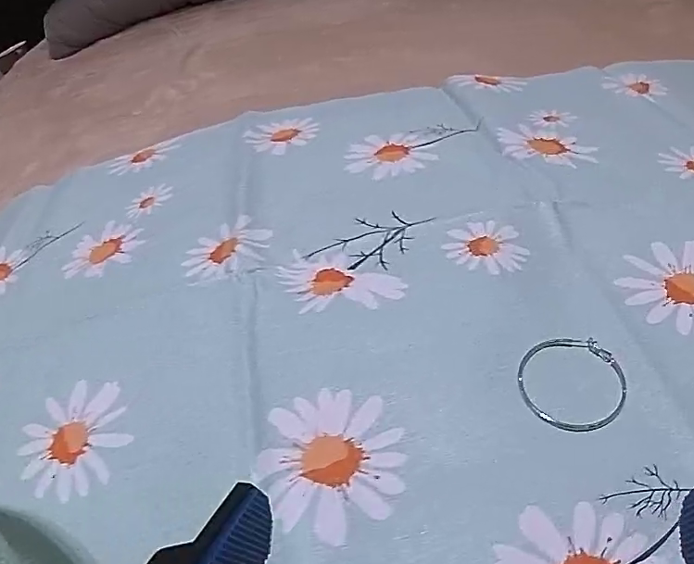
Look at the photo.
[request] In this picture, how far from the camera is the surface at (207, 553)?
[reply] It's roughly 8.9 cm from the lens.
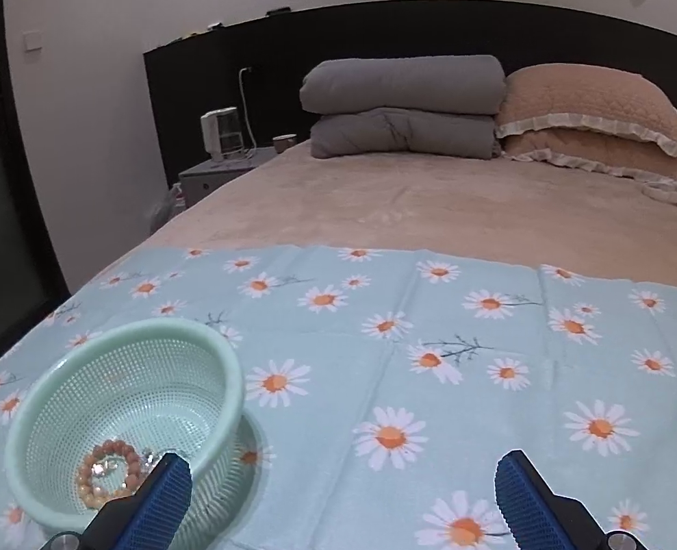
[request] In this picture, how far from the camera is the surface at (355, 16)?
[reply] It's roughly 152.1 cm from the lens.
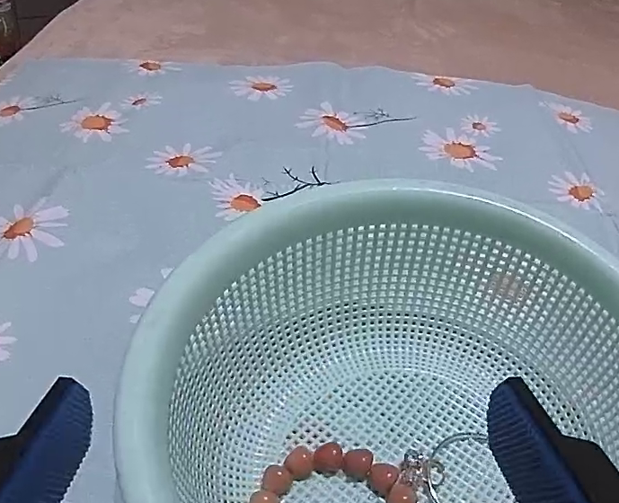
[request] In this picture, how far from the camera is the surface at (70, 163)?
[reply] It's roughly 38.8 cm from the lens.
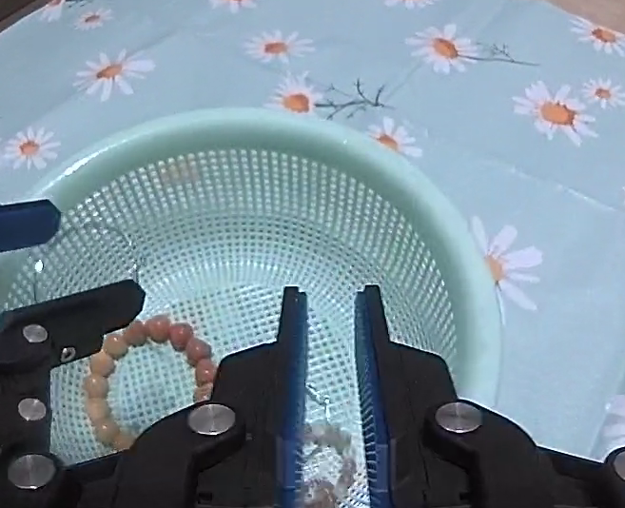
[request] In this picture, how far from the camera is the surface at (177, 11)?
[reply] It's roughly 47.3 cm from the lens.
